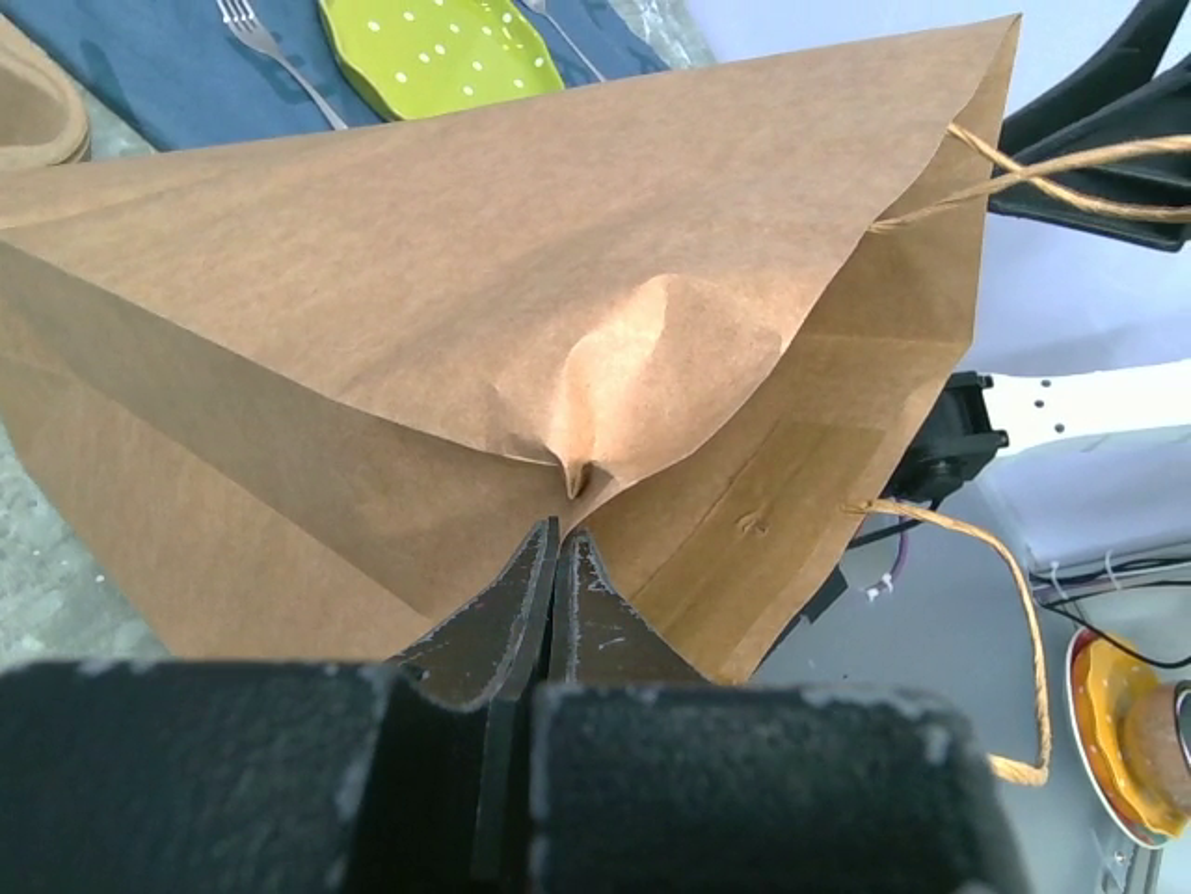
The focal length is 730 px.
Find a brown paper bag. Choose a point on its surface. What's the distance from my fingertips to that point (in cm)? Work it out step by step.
Where the fingertips would meet: at (564, 538), depth ≈ 14.9 cm
Brown paper bag: at (311, 367), depth ≈ 17.0 cm
Forward = object depth − fingertip depth = 17.0 − 14.9 = 2.1 cm
Right of the fingertips ≈ -6.0 cm
Down from the fingertips ≈ -3.7 cm
Total distance = √(forward² + right² + down²) = √(2.1² + (-6.0)² + (-3.7)²) = 7.4 cm
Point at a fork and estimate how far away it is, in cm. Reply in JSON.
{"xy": [254, 38], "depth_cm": 45.8}
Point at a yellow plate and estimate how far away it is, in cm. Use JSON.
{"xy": [419, 56], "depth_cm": 53.2}
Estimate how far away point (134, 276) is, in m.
0.209
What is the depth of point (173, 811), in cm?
3.0
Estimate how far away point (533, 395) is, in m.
0.142
